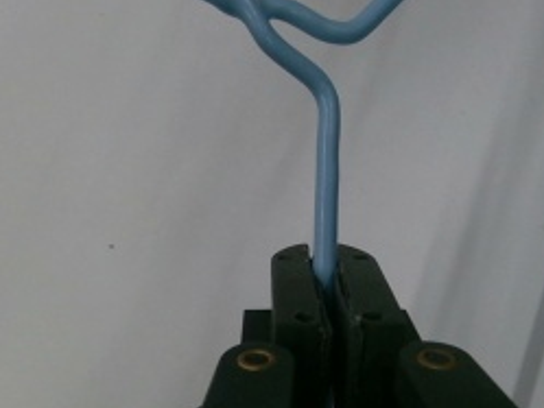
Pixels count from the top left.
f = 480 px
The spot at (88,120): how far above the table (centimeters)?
Relative to the table, the height of the spot at (88,120) is 0.0 cm.
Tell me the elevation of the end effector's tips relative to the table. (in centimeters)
The tool tip's height over the table is 6.3 cm.
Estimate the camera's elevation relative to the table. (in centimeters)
The camera is 17.1 cm above the table.
